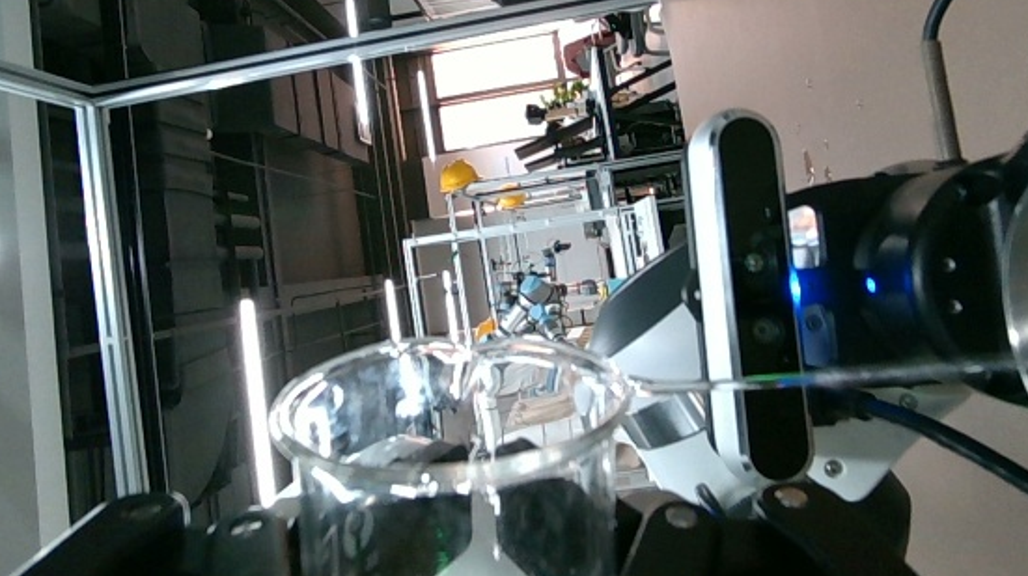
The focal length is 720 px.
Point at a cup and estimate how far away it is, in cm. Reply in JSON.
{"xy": [454, 465], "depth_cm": 9.7}
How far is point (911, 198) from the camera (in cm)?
18.3
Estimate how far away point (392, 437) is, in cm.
12.9
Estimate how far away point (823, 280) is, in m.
0.193
